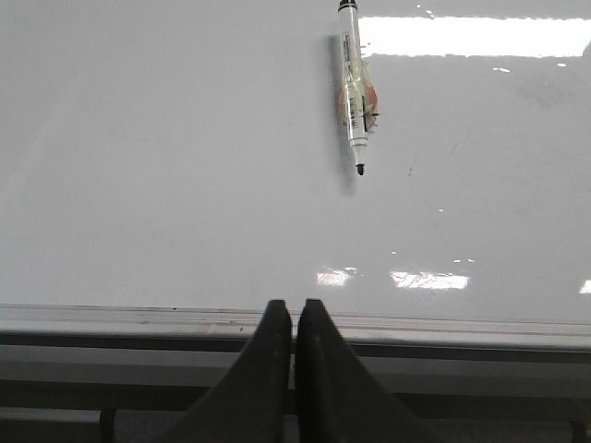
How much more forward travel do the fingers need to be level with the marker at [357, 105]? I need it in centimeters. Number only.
23.8
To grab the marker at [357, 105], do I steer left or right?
right
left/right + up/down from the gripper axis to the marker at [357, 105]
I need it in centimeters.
right 4.9, up 2.2
